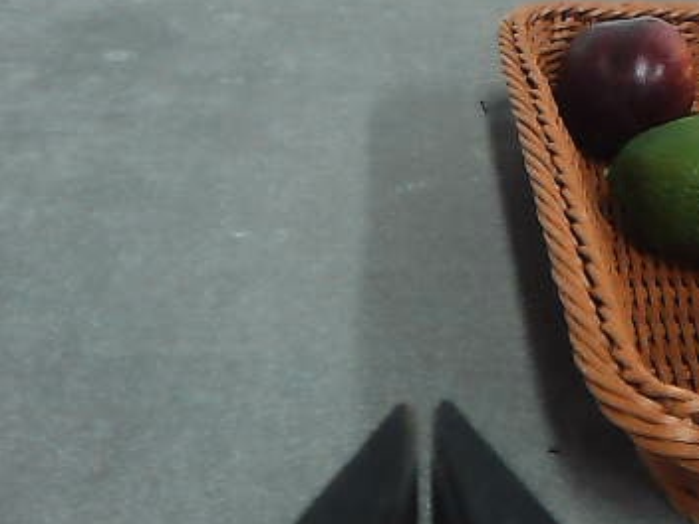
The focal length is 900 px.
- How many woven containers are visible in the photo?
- One
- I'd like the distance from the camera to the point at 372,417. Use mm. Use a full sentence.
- The range from the camera to the point at 372,417 is 289 mm.
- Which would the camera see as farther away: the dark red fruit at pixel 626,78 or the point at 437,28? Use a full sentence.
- When the dark red fruit at pixel 626,78 and the point at 437,28 are compared by camera distance, the farther is the point at 437,28.
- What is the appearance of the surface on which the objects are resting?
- A plain grey surface
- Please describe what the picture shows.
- The picture shows a woven orange-brown basket holding a dark red round item and a green rounded item on a grey surface, with the dark tips of a gripper visible at the bottom edge.
